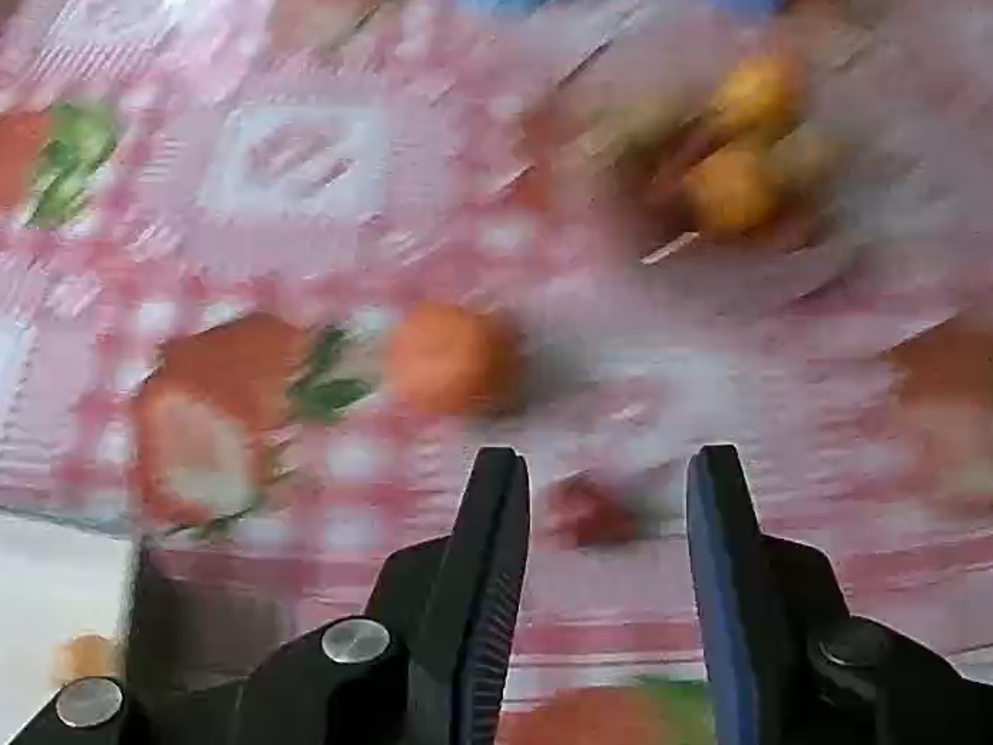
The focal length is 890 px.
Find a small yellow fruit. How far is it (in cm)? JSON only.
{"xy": [731, 188], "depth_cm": 31.7}
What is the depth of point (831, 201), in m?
0.37
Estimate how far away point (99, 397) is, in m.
0.27
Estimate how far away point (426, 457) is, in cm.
27.3
